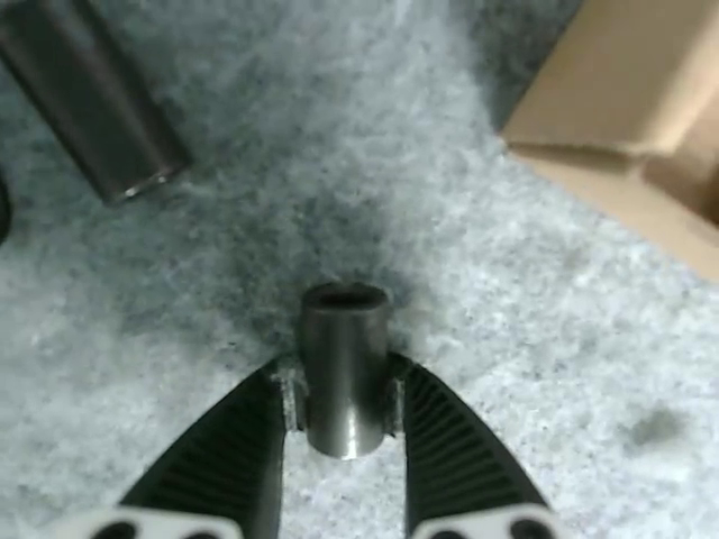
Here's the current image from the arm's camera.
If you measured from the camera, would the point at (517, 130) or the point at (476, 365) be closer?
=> point at (517, 130)
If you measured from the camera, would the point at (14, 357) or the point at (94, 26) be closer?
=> point at (94, 26)
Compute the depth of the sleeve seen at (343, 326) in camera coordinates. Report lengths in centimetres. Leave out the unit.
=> 9.3
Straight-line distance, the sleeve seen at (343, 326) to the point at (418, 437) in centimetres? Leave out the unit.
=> 2.6
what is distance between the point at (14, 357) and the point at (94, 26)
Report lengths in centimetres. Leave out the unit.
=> 7.1
